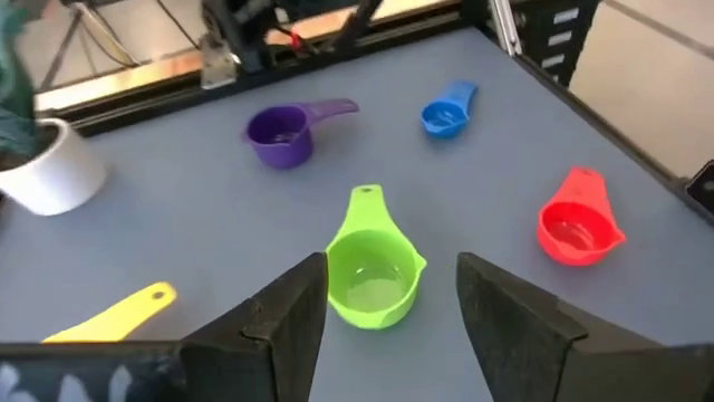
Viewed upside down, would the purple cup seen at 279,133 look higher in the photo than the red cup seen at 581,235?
No.
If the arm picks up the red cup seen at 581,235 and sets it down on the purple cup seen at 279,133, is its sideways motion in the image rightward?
No.
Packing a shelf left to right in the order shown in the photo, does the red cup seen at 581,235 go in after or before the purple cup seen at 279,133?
After.
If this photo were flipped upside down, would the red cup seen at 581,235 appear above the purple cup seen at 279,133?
Yes.
